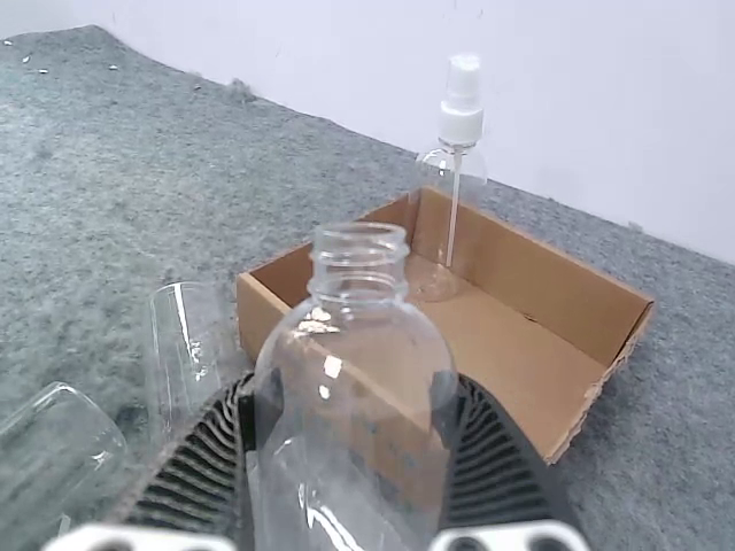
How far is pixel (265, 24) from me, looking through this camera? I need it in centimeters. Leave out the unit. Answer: 59.6
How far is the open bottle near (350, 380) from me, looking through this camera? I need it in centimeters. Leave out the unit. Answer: 10.3
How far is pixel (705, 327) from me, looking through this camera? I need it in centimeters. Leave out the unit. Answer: 39.6
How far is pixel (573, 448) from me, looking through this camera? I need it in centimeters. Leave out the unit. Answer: 29.9
